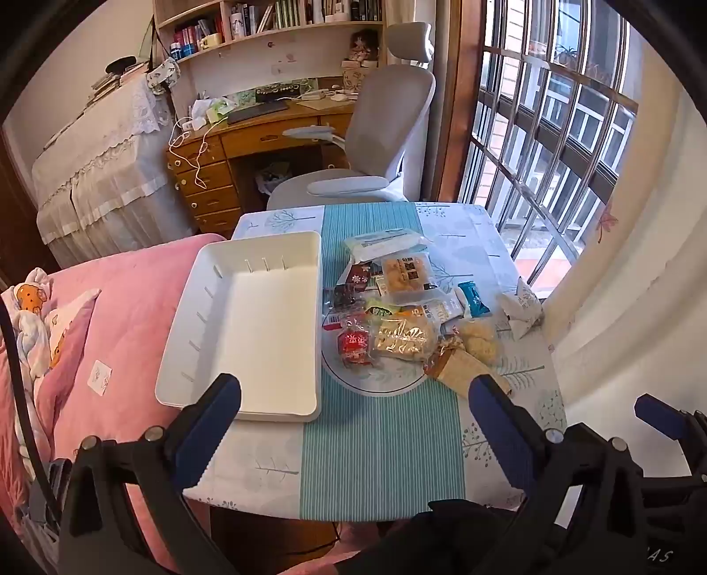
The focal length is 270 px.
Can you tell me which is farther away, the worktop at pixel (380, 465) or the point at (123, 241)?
the point at (123, 241)
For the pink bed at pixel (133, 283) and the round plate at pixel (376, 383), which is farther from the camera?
the pink bed
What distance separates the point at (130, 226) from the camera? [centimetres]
121.7 cm
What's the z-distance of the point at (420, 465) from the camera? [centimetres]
31.9 cm
